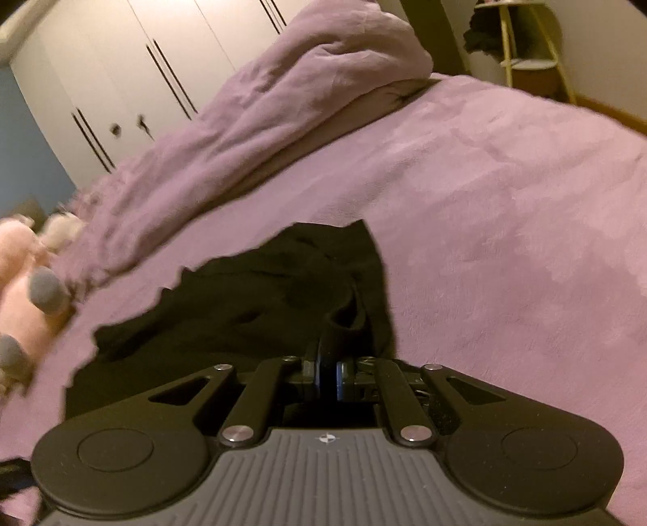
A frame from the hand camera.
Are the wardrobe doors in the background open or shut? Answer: The wardrobe doors are shut.
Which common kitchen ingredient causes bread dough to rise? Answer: Yeast
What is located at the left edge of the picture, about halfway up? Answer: There are soft plush toys, mainly pale pink with grey parts.
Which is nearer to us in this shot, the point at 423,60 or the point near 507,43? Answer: The point at 423,60.
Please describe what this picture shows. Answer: A robotic gripper is positioned over a bed with fuzzy lilac bedding, on which a crumpled black cloth lies, with plush toys at the left and white wardrobes in the background.
